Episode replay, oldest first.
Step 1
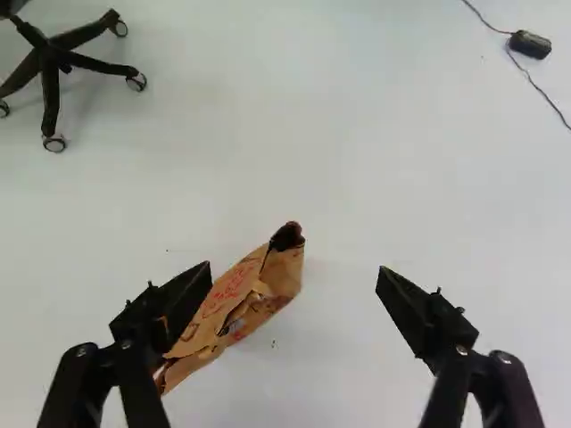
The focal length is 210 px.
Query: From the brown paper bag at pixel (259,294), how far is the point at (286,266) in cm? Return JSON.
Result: {"value_cm": 9.2}
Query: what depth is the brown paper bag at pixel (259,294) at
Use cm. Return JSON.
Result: {"value_cm": 39.3}
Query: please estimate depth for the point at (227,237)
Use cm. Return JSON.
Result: {"value_cm": 74.6}
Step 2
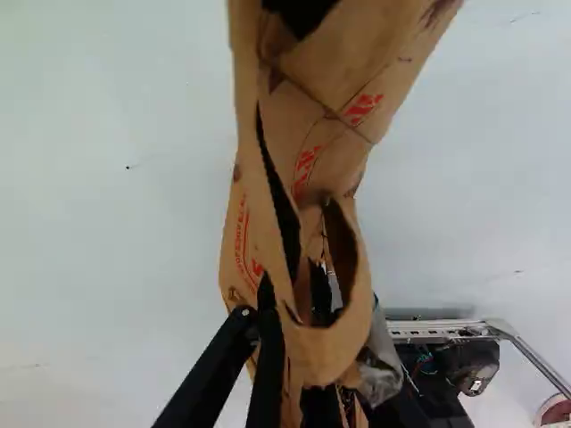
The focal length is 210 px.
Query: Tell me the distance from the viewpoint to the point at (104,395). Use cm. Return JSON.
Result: {"value_cm": 75.0}
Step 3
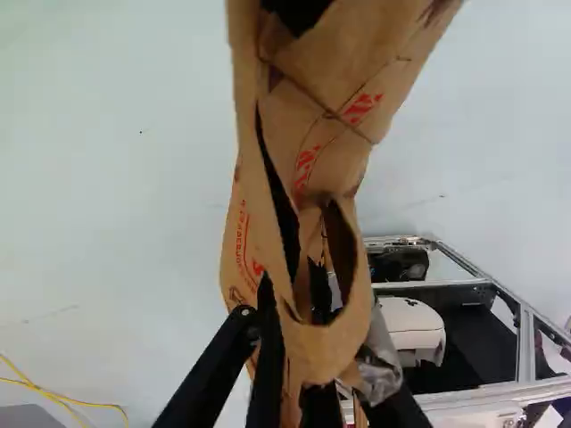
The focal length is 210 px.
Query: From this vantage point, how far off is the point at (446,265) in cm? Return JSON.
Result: {"value_cm": 79.6}
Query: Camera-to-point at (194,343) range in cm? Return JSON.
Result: {"value_cm": 98.8}
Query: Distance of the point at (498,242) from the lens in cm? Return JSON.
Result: {"value_cm": 80.8}
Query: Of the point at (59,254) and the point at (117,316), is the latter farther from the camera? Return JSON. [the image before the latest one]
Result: {"value": true}
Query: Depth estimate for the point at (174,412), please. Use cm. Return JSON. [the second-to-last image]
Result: {"value_cm": 7.7}
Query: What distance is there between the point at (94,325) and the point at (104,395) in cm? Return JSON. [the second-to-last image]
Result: {"value_cm": 36.9}
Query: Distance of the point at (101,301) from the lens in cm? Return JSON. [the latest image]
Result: {"value_cm": 89.6}
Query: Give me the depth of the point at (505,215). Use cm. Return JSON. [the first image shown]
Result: {"value_cm": 78.3}
